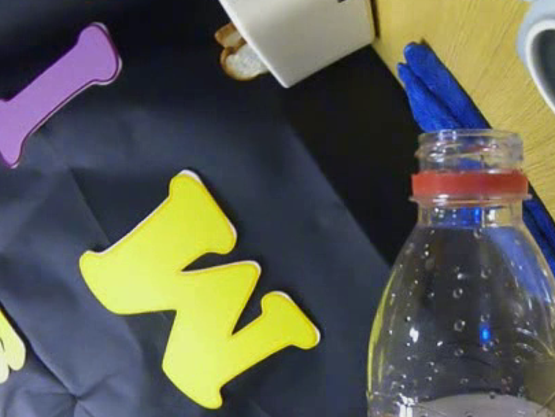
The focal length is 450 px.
(1) Give me the depth of pixel [336, 199]. (Unit: metres) Digits only.
Solution: 0.60
(2) Guess how far pixel [370, 229] is from the lens. (Unit: metres) Digits only.
Solution: 0.58
(3) which one closer to camera, pixel [311, 207] or pixel [466, 279]?
Solution: pixel [466, 279]
(4) Between pixel [366, 152] and pixel [543, 7], which is at greater depth?
Solution: pixel [366, 152]
(5) Compute the depth of pixel [230, 303] in camera coordinates. (Unit: metres) Digits only.
Solution: 0.64
(6) Not the pixel distance, the real one: how far is pixel [370, 229] from pixel [311, 207], in metres? Digits only.
Solution: 0.09
(7) what's the real distance pixel [366, 152] to pixel [466, 279]
(Unit: metres) Digits only.
Solution: 0.52
